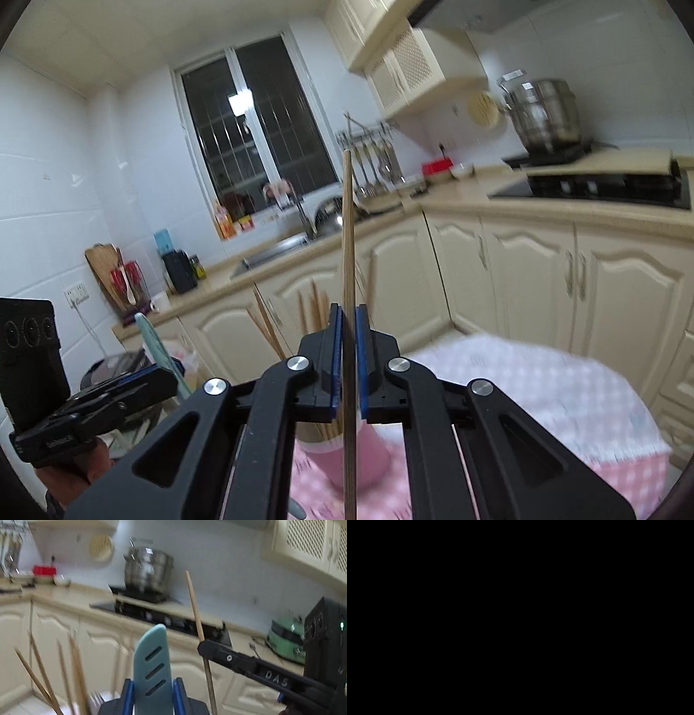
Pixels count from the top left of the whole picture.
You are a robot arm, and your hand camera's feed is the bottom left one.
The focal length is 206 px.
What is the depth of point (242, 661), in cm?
17.3
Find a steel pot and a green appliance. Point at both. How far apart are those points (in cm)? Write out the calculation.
Steel pot: at (149, 571), depth ≈ 108.1 cm
Green appliance: at (285, 637), depth ≈ 88.4 cm
Difference in the image plane ≈ 78.2 cm
Depth difference = 108.1 − 88.4 = 19.7 cm
Straight-line distance = √(difference in the image plane² + depth difference²) = √(78.2² + 19.7²) = 80.6 cm
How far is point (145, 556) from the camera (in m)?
1.071
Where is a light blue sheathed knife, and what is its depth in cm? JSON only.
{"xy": [152, 677], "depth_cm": 12.2}
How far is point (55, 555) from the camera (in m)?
1.665
